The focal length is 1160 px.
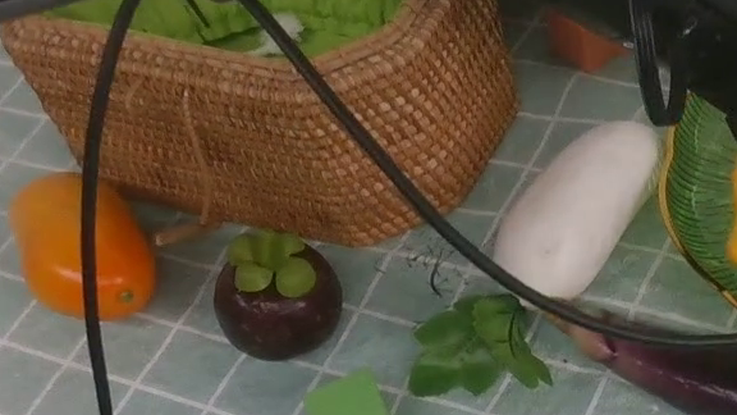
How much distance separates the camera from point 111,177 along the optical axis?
2.359 ft

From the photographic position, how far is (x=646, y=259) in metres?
0.597

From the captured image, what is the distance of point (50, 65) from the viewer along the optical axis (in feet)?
2.166

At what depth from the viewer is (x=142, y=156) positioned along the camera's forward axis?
0.680 m

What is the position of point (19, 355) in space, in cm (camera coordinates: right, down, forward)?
(-19.4, 8.4, 67.8)

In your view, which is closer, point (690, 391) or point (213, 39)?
point (690, 391)

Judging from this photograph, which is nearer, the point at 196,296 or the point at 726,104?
the point at 726,104

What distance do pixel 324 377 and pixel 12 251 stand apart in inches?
9.57

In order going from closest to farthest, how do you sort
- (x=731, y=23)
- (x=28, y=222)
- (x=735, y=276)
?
(x=731, y=23) → (x=735, y=276) → (x=28, y=222)

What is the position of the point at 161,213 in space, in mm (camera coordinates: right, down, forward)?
(-124, 4, 724)

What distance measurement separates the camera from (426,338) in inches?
22.84

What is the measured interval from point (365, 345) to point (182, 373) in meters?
0.101

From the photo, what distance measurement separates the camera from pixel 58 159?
2.590ft

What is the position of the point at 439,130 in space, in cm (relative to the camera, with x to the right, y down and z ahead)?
(3.8, -4.1, 61.9)

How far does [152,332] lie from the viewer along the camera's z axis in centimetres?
66.1

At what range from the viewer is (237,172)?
2.122ft

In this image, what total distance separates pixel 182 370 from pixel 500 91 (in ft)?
0.776

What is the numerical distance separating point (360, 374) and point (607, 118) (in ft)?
0.755

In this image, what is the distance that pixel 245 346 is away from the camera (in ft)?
1.978

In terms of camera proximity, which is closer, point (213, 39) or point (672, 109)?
point (672, 109)

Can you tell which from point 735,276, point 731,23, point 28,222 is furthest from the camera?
point 28,222

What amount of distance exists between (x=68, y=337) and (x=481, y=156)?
10.03 inches

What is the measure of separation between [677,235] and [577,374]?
85 mm
